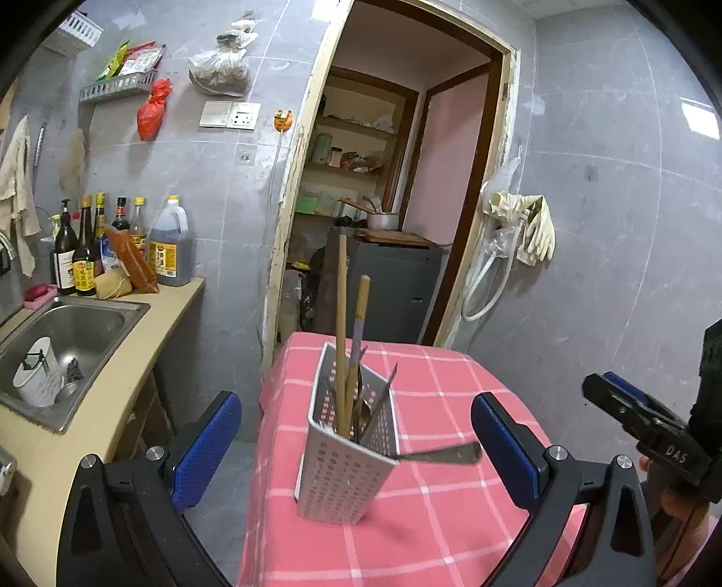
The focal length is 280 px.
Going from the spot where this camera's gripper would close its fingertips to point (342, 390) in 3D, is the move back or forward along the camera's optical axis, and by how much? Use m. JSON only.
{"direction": "forward", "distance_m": 0.073}

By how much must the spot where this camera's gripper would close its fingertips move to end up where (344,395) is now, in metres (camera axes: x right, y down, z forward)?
(-0.009, 0.027, 0.074)

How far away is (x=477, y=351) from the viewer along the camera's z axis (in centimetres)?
111.1

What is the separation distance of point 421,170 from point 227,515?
222.7 cm

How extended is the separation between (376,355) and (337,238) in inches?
43.76

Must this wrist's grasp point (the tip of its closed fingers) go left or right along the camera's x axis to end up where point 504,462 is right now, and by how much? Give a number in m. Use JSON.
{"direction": "right", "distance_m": 0.050}

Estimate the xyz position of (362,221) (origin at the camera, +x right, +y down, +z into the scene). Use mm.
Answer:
(35, -624, 1792)

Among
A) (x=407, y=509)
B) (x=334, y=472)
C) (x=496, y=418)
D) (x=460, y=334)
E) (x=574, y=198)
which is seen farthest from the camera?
(x=460, y=334)

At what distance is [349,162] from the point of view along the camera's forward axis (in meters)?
1.93

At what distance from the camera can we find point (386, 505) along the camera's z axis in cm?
27.6

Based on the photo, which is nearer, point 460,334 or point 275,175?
point 275,175

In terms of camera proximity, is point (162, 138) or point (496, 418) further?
point (162, 138)

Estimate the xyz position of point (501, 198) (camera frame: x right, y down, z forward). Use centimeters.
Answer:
(50.3, -40.2, 81.6)

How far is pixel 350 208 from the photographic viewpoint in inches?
79.10

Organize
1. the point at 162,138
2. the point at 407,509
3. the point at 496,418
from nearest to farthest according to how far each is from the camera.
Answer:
the point at 496,418 → the point at 407,509 → the point at 162,138

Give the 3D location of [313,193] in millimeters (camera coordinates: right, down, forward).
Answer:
(-327, -903, 1935)

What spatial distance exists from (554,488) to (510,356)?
3.390ft

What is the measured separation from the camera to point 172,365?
85.1cm

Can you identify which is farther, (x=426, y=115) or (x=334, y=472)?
(x=426, y=115)

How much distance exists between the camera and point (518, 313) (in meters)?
0.91

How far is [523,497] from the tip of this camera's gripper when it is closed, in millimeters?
90

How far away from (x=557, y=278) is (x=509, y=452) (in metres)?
0.93

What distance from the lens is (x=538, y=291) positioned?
82.6 centimetres

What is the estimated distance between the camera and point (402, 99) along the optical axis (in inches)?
67.58

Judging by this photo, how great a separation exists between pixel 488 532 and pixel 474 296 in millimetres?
934

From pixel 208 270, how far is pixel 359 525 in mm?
791

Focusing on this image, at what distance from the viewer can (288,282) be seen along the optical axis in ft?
5.86
